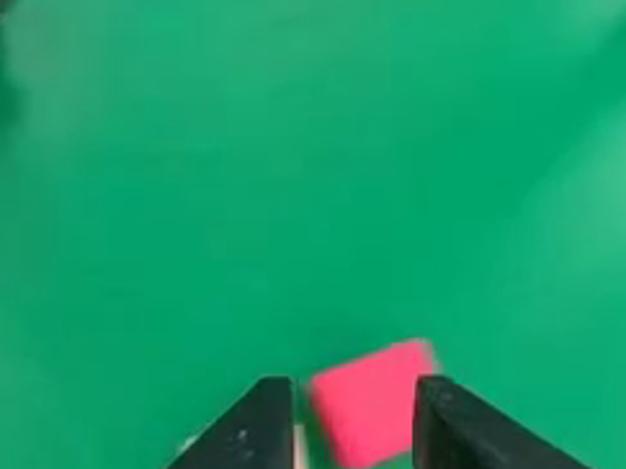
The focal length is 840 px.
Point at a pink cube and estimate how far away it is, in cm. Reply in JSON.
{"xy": [361, 395], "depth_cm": 23.7}
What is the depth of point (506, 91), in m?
0.349
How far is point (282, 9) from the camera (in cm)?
31.5
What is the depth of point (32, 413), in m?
0.218
